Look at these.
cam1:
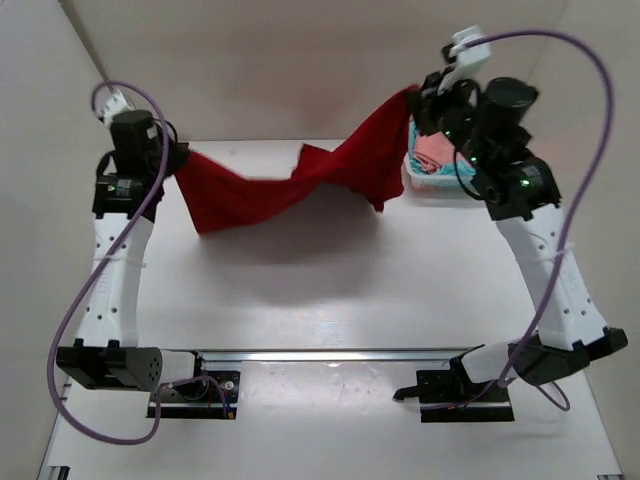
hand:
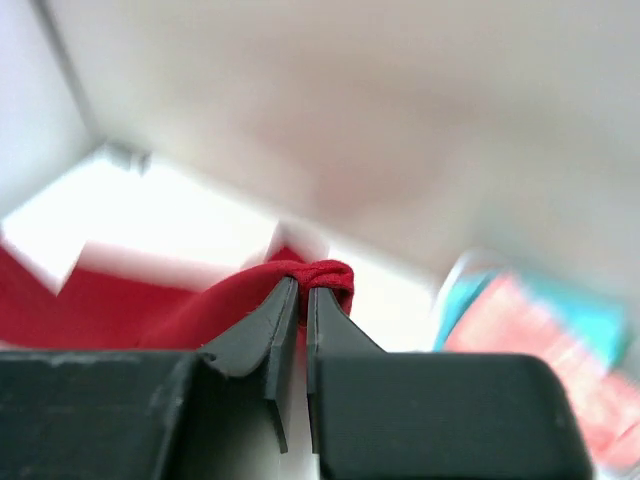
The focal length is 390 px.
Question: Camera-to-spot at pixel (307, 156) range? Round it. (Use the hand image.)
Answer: The spot at pixel (307, 156) has a depth from the camera of 65 cm.

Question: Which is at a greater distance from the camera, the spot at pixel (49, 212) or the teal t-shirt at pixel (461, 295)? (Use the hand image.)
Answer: Given the spot at pixel (49, 212) and the teal t-shirt at pixel (461, 295), the farther one from the lens is the spot at pixel (49, 212).

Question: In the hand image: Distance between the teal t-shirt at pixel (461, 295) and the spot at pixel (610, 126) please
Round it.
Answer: The actual distance between the teal t-shirt at pixel (461, 295) and the spot at pixel (610, 126) is close to 30 cm.

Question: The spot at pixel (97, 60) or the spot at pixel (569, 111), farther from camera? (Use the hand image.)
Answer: Between the spot at pixel (569, 111) and the spot at pixel (97, 60), the one that lies farther from the camera is the spot at pixel (97, 60).

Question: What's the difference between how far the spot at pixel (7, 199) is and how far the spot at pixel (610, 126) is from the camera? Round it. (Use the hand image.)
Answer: The front-to-back separation from the spot at pixel (610, 126) back to the spot at pixel (7, 199) is 36 cm.

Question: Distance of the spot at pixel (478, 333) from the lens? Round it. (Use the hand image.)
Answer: Measured from the camera, the spot at pixel (478, 333) is 56 cm away.

